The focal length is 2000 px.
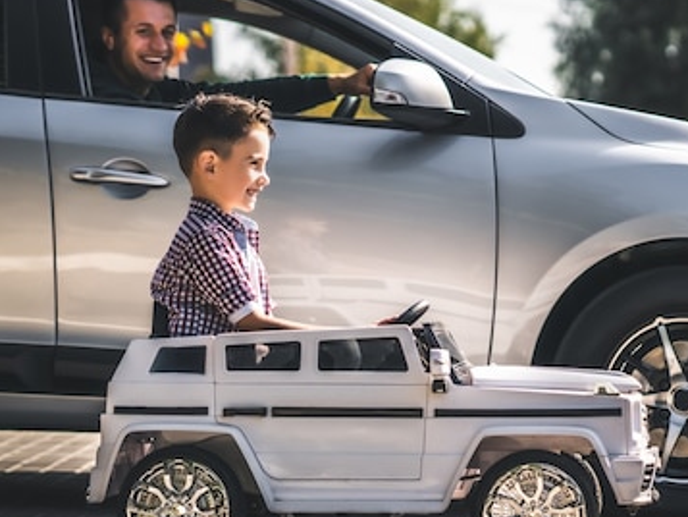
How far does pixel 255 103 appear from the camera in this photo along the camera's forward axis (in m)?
5.74

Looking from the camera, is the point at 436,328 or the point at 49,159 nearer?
the point at 436,328

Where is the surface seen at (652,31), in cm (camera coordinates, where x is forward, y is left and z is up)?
(6639, -1033, 759)

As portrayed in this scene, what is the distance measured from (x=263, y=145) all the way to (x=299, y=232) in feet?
2.83

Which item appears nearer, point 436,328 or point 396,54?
point 436,328

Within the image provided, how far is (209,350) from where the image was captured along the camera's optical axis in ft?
17.2

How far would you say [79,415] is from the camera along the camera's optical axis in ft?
21.1

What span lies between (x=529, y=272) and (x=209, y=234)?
52.7 inches

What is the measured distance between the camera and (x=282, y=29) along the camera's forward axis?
715 centimetres

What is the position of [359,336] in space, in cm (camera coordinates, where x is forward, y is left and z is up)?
(518, -4, -20)

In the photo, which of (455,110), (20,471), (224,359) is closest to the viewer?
(224,359)

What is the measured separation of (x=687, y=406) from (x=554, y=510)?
113 cm

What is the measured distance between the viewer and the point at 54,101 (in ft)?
21.1

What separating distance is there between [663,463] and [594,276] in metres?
0.63

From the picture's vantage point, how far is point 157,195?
6.31 m

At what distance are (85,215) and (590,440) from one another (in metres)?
1.95

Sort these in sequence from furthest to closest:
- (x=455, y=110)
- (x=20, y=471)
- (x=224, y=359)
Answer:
(x=20, y=471), (x=455, y=110), (x=224, y=359)

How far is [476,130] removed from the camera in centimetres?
631

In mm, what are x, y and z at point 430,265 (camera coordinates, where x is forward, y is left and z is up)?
(6259, -272, -21)

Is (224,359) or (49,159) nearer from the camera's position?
(224,359)

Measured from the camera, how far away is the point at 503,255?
6.27m

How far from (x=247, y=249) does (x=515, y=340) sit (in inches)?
46.7

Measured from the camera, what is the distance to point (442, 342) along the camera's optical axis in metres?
5.29
